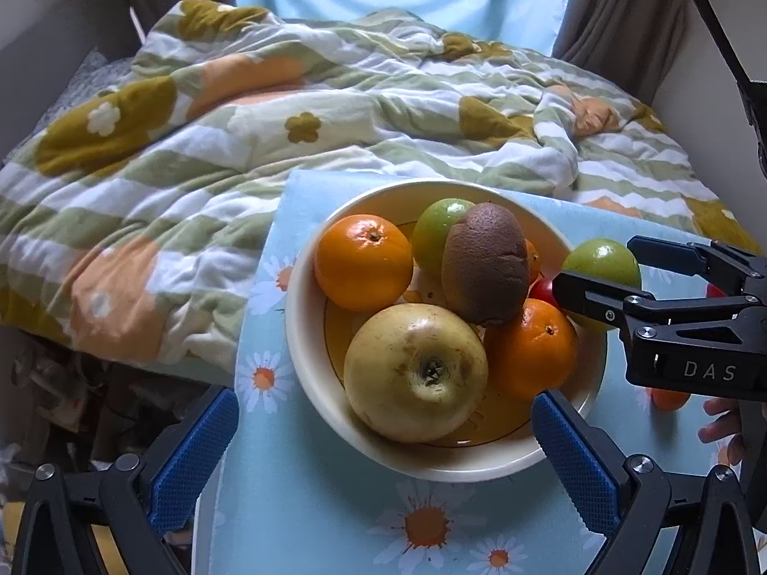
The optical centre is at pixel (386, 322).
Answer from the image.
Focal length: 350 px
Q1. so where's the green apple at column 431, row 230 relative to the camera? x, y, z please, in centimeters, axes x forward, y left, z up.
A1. 20.3, -2.6, 3.5

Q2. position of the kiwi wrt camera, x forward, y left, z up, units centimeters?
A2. 16.1, -4.7, 1.6

